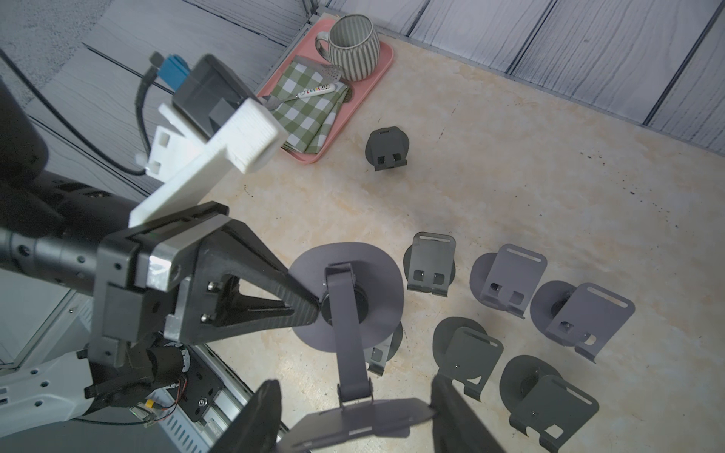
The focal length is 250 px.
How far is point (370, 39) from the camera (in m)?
0.470
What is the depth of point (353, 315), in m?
0.138
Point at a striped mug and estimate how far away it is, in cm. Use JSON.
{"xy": [352, 47], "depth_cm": 46.5}
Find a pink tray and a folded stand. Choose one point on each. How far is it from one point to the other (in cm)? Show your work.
Pink tray: pixel (364, 90), depth ≈ 52.1 cm
Folded stand: pixel (386, 148), depth ≈ 46.8 cm
Offset across the image ≈ 13.6 cm
Depth offset = 52.1 − 46.8 = 5.3 cm
Total distance = √(offset across the image² + depth offset²) = √(13.6² + 5.3²) = 14.6 cm
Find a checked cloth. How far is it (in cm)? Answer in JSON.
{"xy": [309, 102], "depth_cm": 53.0}
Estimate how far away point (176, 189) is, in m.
0.136
